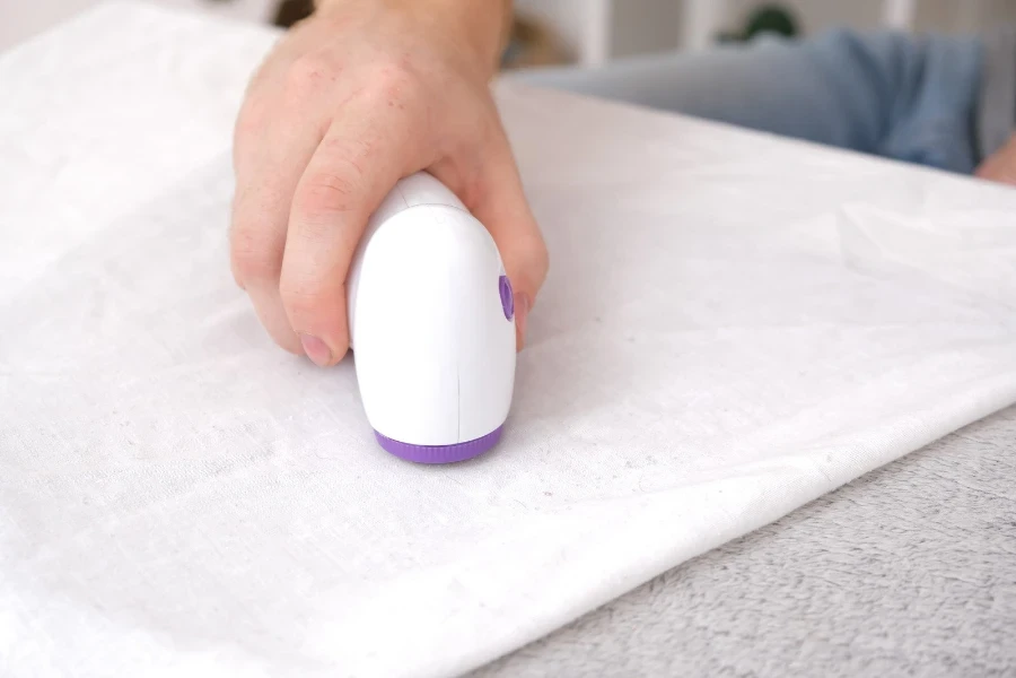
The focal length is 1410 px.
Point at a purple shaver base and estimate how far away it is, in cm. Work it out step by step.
Pixel: (440, 450)
Opposite edges: (383, 449), (497, 443)
Size in pixels = √((497 - 383)² + (449 - 443)²) = 114 px
Actual size ≈ 4.2 cm
Depth = focal length · actual size / size in pixels = 1410 · 4.2 / 114 = 51.9 cm
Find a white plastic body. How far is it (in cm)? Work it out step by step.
Pixel: (430, 320)
Opposite edges: (414, 175), (444, 444)
Size in pixels = √((444 - 414)² + (444 - 175)²) = 271 px
Actual size ≈ 9.8 cm
Depth = focal length · actual size / size in pixels = 1410 · 9.8 / 271 = 51.0 cm
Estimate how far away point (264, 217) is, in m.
0.552
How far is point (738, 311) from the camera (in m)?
0.630
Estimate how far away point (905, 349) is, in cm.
59.6
